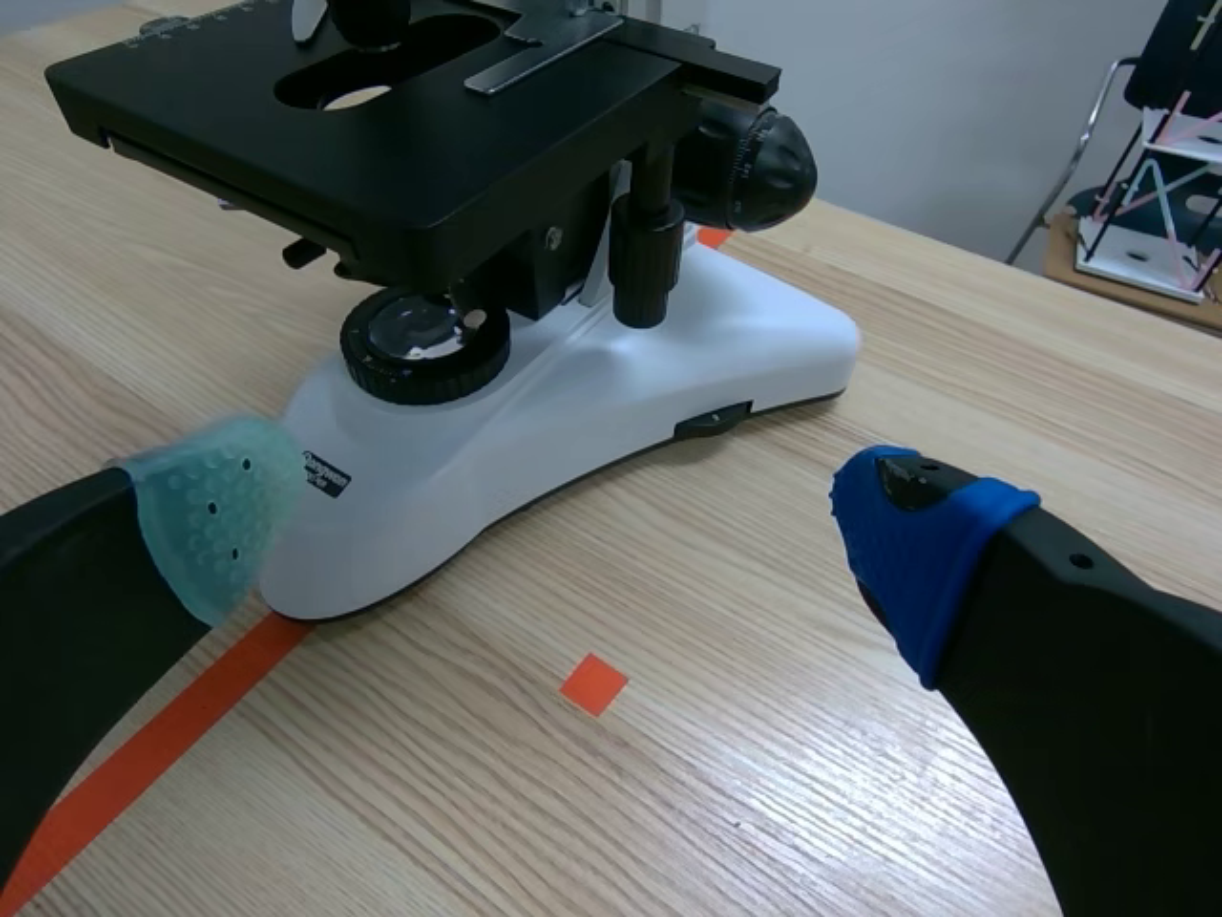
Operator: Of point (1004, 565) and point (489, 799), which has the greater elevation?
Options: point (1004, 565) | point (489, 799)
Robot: point (1004, 565)
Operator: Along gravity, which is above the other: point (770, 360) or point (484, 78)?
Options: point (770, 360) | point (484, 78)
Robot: point (484, 78)
